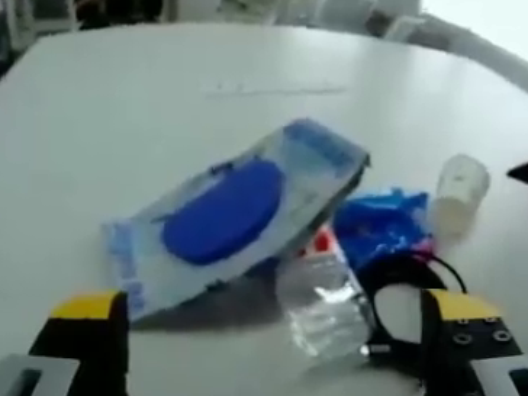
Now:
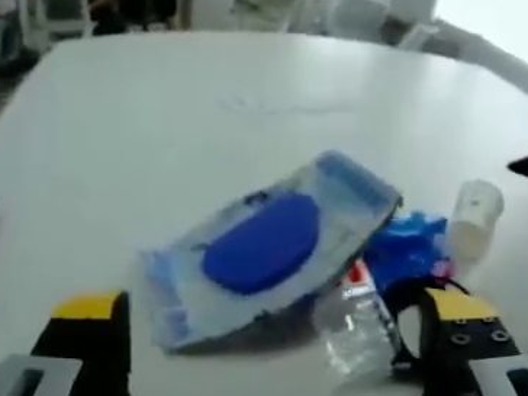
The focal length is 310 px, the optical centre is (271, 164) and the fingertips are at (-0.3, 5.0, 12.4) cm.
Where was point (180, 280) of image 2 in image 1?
[139, 253]
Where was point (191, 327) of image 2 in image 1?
[146, 300]
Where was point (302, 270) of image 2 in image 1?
[261, 237]
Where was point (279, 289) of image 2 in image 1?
[236, 257]
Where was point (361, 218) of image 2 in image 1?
[325, 178]
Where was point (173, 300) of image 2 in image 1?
[129, 272]
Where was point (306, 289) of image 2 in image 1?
[263, 255]
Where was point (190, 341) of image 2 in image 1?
[144, 314]
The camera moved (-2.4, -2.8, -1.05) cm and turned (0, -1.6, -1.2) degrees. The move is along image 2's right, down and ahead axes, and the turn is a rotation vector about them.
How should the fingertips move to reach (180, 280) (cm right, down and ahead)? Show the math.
Match in image 1: (139, 253)
Lens distortion: too large to triangulate
Depth ≈ 23.4 cm
Right of the camera ≈ -7.5 cm
Down from the camera ≈ 9.5 cm
Offset = (right, down, depth) − fingertips = (-7.5, 9.5, 23.4) − (-0.3, 5.0, 12.4) = (-7.2, 4.5, 11.0) cm
Between the fingers? no
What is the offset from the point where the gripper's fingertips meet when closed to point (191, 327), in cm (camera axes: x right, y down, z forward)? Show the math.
Match in image 1: (146, 300)
Lens distortion: too large to triangulate
Depth ≈ 20.0 cm
Right of the camera ≈ -5.9 cm
Down from the camera ≈ 12.0 cm
Offset = (right, down, depth) − fingertips = (-5.9, 12.0, 20.0) − (-0.3, 5.0, 12.4) = (-5.6, 7.0, 7.6) cm
Between the fingers? no
